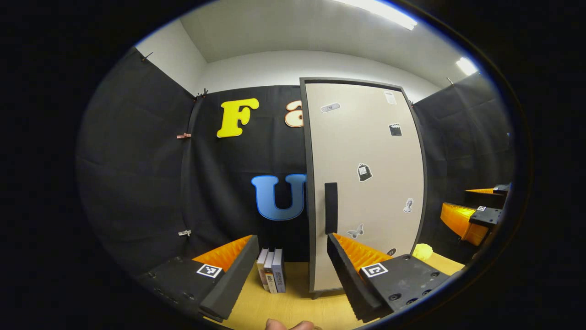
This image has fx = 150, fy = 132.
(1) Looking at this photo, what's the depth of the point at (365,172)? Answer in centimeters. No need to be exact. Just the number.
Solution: 35
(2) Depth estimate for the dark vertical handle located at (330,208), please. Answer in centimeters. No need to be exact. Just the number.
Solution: 33
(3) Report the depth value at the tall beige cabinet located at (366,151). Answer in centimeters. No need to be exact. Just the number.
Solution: 36
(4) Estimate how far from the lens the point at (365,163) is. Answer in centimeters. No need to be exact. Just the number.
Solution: 35
